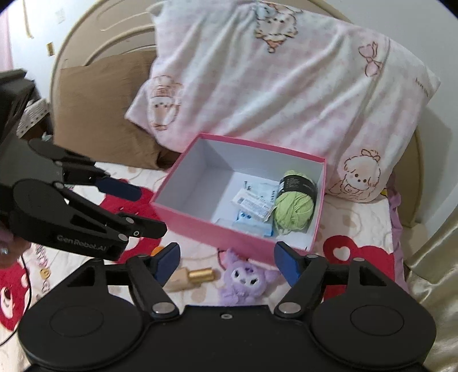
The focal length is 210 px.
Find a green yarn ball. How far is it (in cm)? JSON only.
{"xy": [292, 203], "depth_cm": 38.0}
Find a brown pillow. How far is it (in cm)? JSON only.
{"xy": [100, 114], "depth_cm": 52.4}
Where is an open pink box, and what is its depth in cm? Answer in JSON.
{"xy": [200, 228], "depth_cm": 36.2}
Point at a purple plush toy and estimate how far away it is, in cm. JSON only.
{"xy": [243, 277], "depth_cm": 33.5}
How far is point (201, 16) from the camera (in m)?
0.30
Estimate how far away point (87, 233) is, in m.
0.10
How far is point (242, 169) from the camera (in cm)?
50.9
